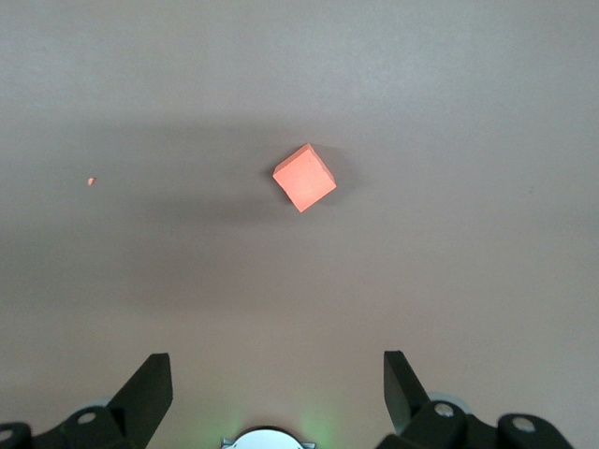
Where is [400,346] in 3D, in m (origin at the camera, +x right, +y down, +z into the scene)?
(0.170, 0.209, 0.626)

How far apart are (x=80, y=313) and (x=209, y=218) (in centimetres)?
30.1

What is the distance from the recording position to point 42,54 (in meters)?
0.488

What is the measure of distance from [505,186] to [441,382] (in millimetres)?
364

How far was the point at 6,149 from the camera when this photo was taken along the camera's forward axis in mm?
533

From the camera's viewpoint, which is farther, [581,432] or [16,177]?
[581,432]

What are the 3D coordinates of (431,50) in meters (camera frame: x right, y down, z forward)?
(0.170, -0.230, 0.469)

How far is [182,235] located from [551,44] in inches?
22.73

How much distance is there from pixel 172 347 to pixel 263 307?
187 millimetres

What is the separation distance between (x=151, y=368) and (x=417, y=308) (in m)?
0.533

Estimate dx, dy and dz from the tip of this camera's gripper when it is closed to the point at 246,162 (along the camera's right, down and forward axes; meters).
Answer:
(-0.070, -0.153, 0.364)

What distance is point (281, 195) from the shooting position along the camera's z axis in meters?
0.543

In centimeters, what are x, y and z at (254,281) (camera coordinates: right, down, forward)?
(-7.8, 9.0, 59.2)

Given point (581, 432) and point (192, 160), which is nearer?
point (192, 160)

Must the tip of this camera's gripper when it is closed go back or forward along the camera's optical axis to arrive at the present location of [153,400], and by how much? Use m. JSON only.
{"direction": "back", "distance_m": 0.033}

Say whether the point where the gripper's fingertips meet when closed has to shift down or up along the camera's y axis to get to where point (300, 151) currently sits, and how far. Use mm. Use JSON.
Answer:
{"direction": "up", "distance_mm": 161}

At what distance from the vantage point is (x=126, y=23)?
0.471m

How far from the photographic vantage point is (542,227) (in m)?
0.545

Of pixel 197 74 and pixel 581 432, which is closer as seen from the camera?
pixel 197 74

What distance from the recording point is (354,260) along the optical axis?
22.59 inches

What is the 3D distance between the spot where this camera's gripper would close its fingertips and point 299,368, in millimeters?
523

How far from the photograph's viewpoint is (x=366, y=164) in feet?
1.715

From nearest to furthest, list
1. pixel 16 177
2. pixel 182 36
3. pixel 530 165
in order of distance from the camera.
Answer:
pixel 182 36
pixel 530 165
pixel 16 177

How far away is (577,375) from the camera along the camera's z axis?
63.3 cm

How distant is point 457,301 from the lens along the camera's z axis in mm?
592

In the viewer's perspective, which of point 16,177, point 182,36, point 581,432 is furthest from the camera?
point 581,432

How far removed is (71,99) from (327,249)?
0.428 metres
